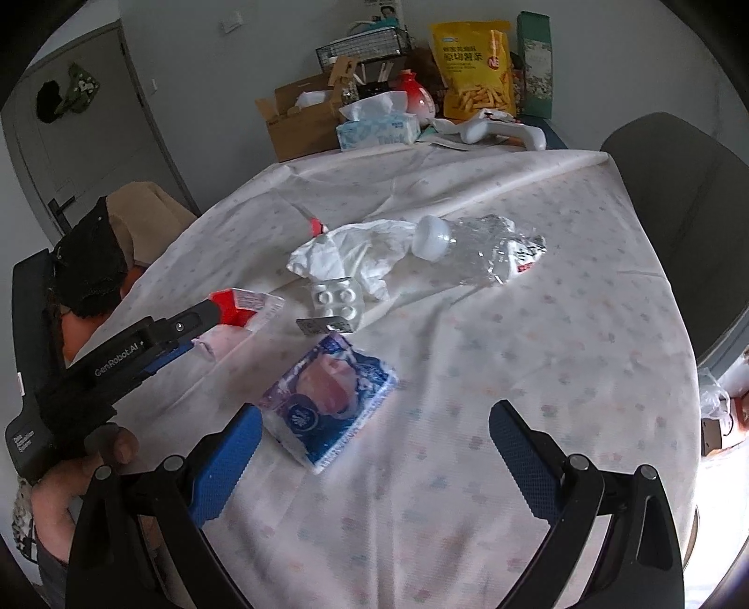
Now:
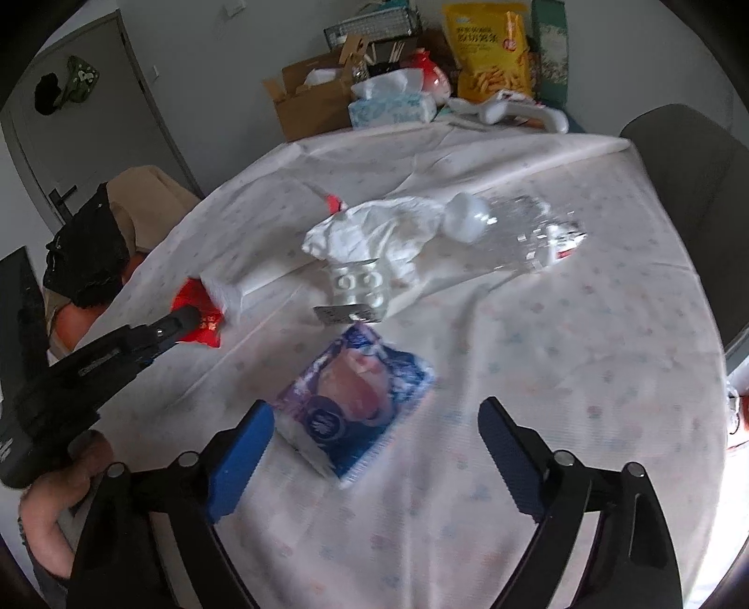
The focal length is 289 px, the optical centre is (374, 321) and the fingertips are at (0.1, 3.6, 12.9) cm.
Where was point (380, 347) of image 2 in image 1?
[351, 353]
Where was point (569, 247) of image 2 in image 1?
[529, 261]
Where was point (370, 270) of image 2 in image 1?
[345, 286]
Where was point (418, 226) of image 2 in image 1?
[390, 246]
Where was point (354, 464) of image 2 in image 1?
[326, 452]
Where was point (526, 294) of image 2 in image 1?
[488, 305]
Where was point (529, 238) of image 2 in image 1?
[489, 254]
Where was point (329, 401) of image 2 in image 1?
[306, 398]
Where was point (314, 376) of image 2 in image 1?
[294, 377]
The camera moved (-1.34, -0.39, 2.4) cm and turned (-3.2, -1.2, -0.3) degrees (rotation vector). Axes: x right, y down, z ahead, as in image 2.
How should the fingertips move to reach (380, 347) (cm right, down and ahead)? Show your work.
Match in image 1: (351, 353)
Lens distortion: small
Corrected for the turn = (351, 353) rotated by (3.2, 1.2, 0.3) degrees = (357, 337)
Parallax in x = 357 - 380 = -23 px
Pixels from centre = 357 - 374 = -17 px
Depth = (focal length * move right - pixels from centre * move ahead) / parallax = (289 * (-1.34) - (-17) * 2.4) / (-23) = (-387.26 - (-40.8)) / (-23) = -346.46 / (-23) = 15.1 cm
Right of the camera = (x - centre x) * depth / focal length = (380 - 374) * 15.1 / 289 = 0.3 cm
Down from the camera = (y - centre y) * depth / focal length = (347 - 321) * 15.1 / 289 = 1.4 cm
Offset = (right, down, depth) - fingertips = (0.3, 1.4, 15.1) - (0.1, 3.6, 12.9) = (0.2, -2.2, 2.2) cm
Between the fingers? no
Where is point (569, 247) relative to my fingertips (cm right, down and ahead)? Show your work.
Match in image 1: (529, 261)
Lens distortion: too large to triangulate
Estimated depth ≈ 16.0 cm
Right of the camera ≈ 13.4 cm
Down from the camera ≈ -5.1 cm
Offset = (right, down, depth) - fingertips = (13.4, -5.1, 16.0) - (0.1, 3.6, 12.9) = (13.3, -8.7, 3.1) cm
Between the fingers? no
